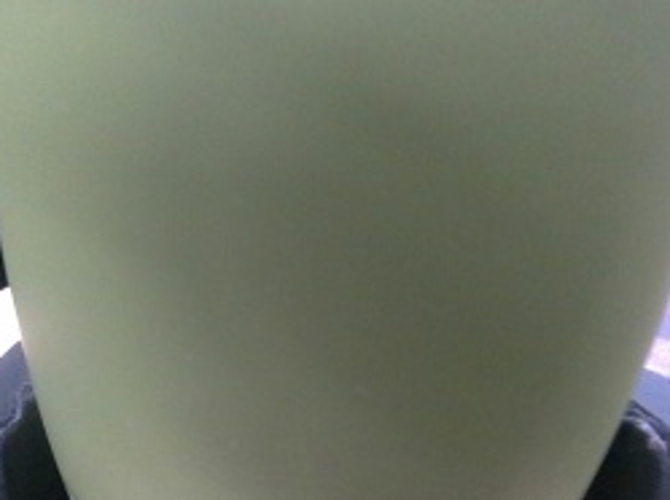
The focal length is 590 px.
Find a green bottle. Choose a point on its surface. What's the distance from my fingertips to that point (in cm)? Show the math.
Where the fingertips would meet: pixel (298, 356), depth ≈ 11.2 cm
Green bottle: pixel (356, 270), depth ≈ 4.2 cm
Ahead = object depth − fingertip depth = 4.2 − 11.2 = -7.0 cm
Right of the fingertips ≈ -0.1 cm
Down from the fingertips ≈ -1.0 cm
Straight-line distance = √(ahead² + right² + down²) = √((-7.0)² + (-0.1)² + (-1.0)²) = 7.1 cm
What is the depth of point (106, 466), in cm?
6.0
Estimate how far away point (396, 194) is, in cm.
3.9
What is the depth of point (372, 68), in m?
0.036
